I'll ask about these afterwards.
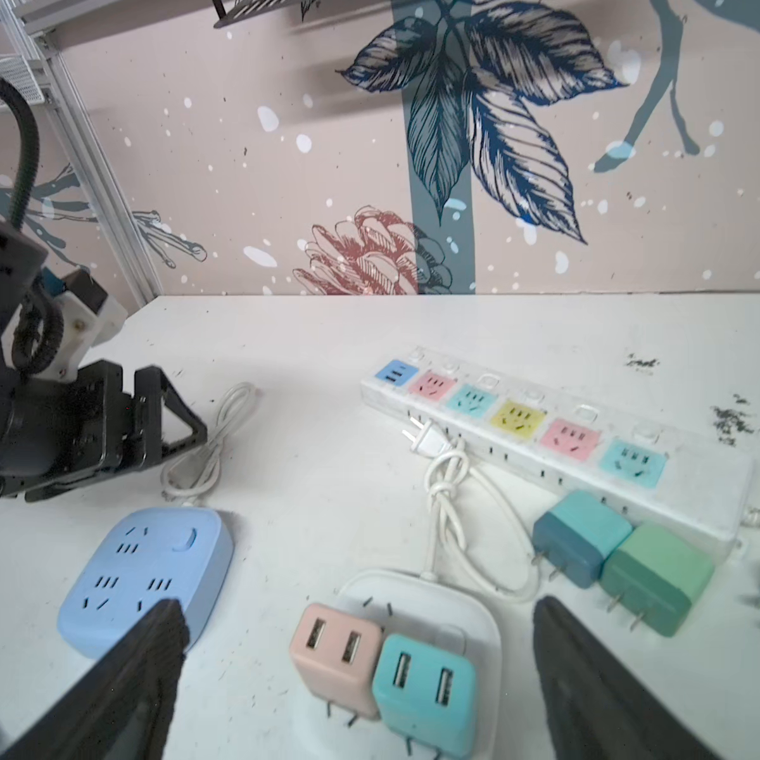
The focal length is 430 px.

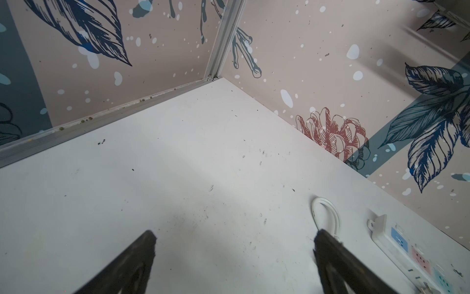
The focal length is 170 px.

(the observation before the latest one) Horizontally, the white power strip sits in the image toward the right.
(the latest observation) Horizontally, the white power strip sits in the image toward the right.
